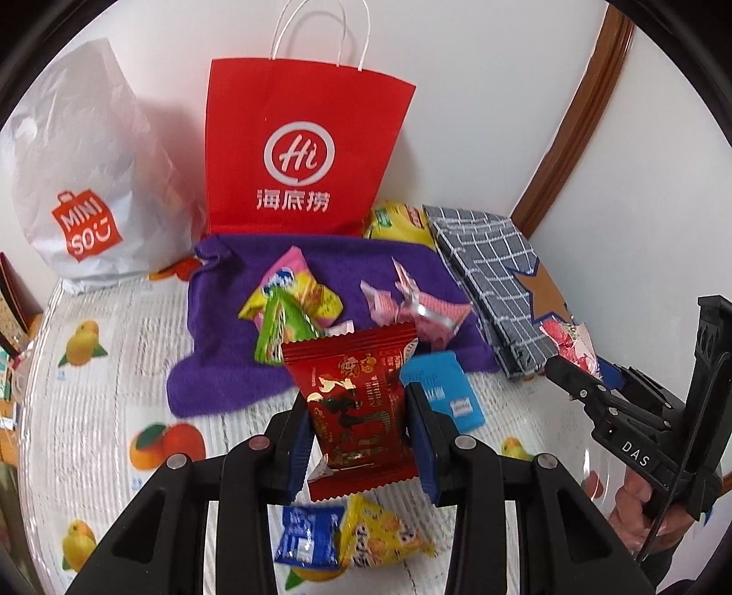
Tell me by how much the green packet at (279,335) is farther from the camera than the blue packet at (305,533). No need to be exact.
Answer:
0.07 m
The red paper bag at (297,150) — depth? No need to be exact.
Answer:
0.28 m
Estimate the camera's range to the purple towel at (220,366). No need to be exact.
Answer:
0.23 m
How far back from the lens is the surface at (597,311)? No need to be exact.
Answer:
0.47 m
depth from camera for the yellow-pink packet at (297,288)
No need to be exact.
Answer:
0.27 m
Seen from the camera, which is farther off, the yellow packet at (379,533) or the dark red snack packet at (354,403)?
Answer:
The yellow packet
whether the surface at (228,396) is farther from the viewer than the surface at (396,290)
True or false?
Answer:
False
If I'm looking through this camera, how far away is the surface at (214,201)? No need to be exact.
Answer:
0.30 m
